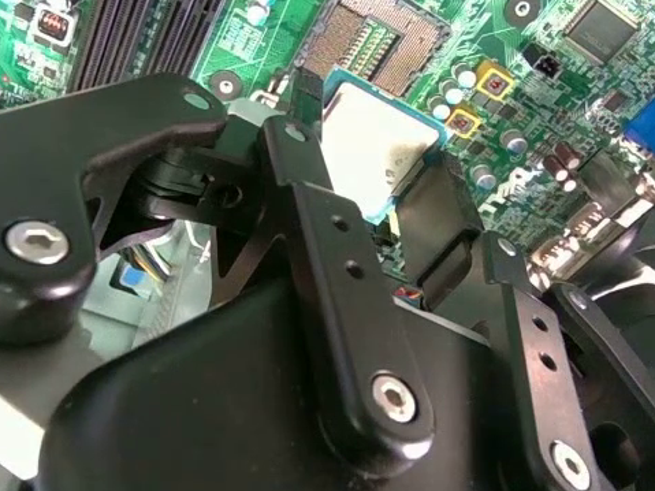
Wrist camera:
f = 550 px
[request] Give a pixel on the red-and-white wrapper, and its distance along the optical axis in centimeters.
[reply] Not in frame
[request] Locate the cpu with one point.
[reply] (371, 147)
